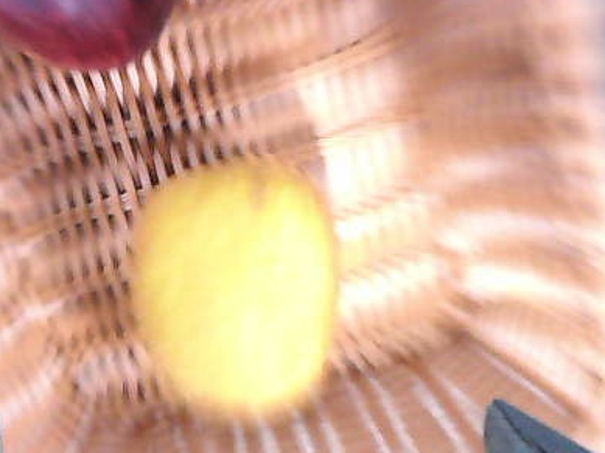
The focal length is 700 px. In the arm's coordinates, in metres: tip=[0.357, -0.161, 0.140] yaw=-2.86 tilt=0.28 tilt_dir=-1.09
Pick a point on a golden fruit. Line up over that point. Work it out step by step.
Golden fruit: pixel (234, 287)
Spot straight below the gripper: (261, 350)
Offset right in the picture: about -0.007 m
Offset up in the picture: about 0.017 m
Picture right, in the arm's axes = (cos(yaw), sin(yaw)) = (cos(-2.86), sin(-2.86)) = (-0.961, -0.278)
Picture up, in the arm's axes = (-sin(yaw), cos(yaw)) = (0.278, -0.961)
Move = offset right * picture right + offset up * picture up = -0.007 * (-0.961, -0.278) + 0.017 * (0.278, -0.961) = (0.011, -0.014) m
Goal = tip + move = (0.357, -0.161) + (0.011, -0.014) = (0.368, -0.175) m
Distance to move = sqrt(0.011^2 + (-0.014)^2) = 0.018 m
Lined up to begin with (within 0.02 m)? 0.018 < 0.02, so yes
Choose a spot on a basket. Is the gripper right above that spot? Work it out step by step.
Basket: pixel (467, 193)
Spot straight below the gripper: (261, 350)
Offset right in the picture: about 0.057 m
Offset up in the picture: about 0.040 m
Picture right, in the arm's axes = (cos(yaw), sin(yaw)) = (cos(-2.86), sin(-2.86)) = (-0.961, -0.278)
Picture up, in the arm's axes = (-sin(yaw), cos(yaw)) = (0.278, -0.961)
Move = offset right * picture right + offset up * picture up = 0.057 * (-0.961, -0.278) + 0.040 * (0.278, -0.961) = (-0.044, -0.054) m
Goal = tip + move = (0.357, -0.161) + (-0.044, -0.054) = (0.313, -0.215) m
Distance to move = sqrt((-0.044)^2 + (-0.054)^2) = 0.070 m
Lined up (within 0.02 m)? 0.070 >= 0.02, so no
